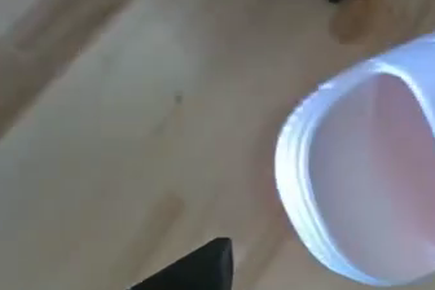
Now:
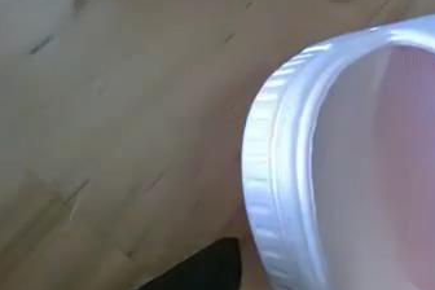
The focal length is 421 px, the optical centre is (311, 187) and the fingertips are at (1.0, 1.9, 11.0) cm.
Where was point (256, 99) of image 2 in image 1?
[282, 130]
